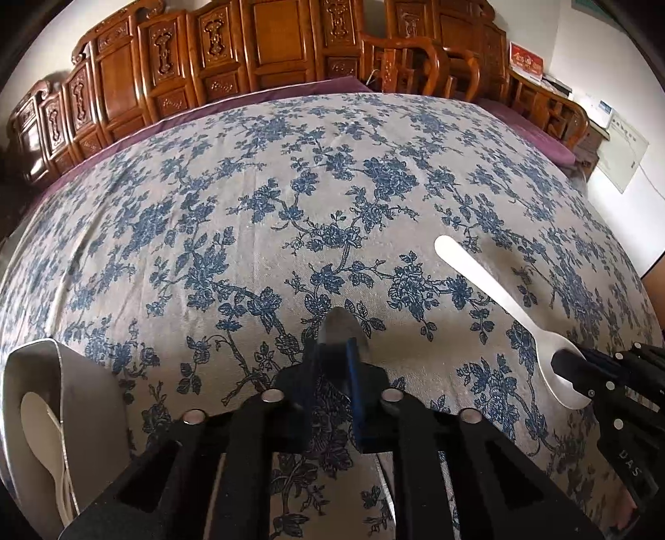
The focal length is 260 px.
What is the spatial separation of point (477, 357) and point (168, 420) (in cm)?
17.9

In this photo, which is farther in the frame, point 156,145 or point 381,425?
point 156,145

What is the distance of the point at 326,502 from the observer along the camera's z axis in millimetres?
83

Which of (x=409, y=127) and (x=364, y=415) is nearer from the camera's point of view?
(x=364, y=415)

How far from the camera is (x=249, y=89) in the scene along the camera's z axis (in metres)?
0.793

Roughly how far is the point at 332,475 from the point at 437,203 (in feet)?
0.678

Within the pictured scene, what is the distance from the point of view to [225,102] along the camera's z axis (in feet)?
2.366

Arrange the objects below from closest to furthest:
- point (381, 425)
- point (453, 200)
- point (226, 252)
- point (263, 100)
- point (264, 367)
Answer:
point (381, 425)
point (264, 367)
point (226, 252)
point (453, 200)
point (263, 100)

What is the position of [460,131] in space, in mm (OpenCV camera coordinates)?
(189, -209, 307)

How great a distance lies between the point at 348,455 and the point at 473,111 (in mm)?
575

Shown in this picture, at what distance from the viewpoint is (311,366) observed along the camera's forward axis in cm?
9.0

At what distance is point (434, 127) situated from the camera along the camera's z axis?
30.2cm

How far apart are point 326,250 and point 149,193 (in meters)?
0.220

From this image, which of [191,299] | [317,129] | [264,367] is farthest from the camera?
[317,129]

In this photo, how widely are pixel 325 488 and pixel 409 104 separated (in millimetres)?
497

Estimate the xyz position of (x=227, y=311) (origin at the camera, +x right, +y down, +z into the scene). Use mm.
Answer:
(-63, 24, 142)

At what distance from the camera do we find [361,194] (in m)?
0.204

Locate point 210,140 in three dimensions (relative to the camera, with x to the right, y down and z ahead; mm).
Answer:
(-161, -174, 283)

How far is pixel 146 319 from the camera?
0.137 m

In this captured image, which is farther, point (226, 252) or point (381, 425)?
point (226, 252)

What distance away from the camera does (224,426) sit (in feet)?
0.205

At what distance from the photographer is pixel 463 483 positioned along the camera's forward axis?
42mm

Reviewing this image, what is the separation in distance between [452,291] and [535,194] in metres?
0.209
